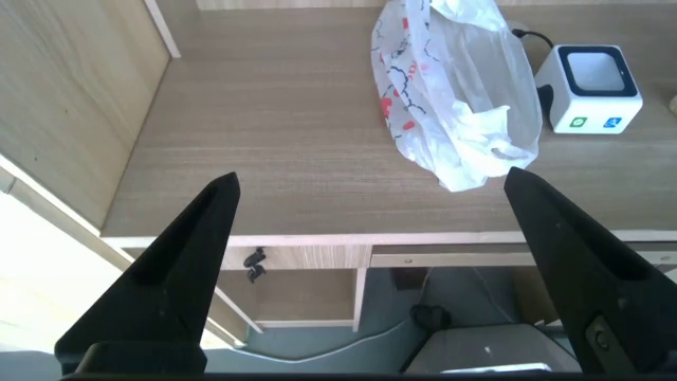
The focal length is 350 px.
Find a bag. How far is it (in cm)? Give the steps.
Pixel: (473, 91)
Opposite edges: (382, 106), (530, 70)
Size in the image = √((530 − 382)² + (106 − 70)²) = 152 px
Real size ≈ 21.5 cm
Distance from the camera = focal length × real size ÷ size in the image = 350 × 21.5 ÷ 152 = 49.5 cm
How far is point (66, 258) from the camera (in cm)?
41.8
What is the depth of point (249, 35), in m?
0.61
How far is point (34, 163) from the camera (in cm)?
31.8
